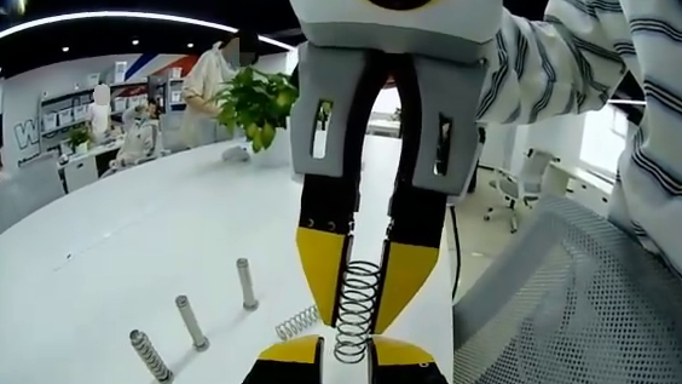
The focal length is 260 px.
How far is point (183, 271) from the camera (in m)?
0.279
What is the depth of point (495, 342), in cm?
20.5
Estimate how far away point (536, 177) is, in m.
2.122
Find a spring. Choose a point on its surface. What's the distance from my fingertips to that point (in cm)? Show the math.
Where the fingertips would meet: at (359, 339), depth ≈ 11.6 cm
Spring: at (354, 338), depth ≈ 11.0 cm
Ahead = object depth − fingertip depth = 11.0 − 11.6 = -0.6 cm
Right of the fingertips ≈ -0.2 cm
Down from the fingertips ≈ -0.3 cm
Distance = √(ahead² + right² + down²) = √((-0.6)² + (-0.2)² + (-0.3)²) = 0.7 cm
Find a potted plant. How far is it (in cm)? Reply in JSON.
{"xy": [255, 102], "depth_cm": 64.7}
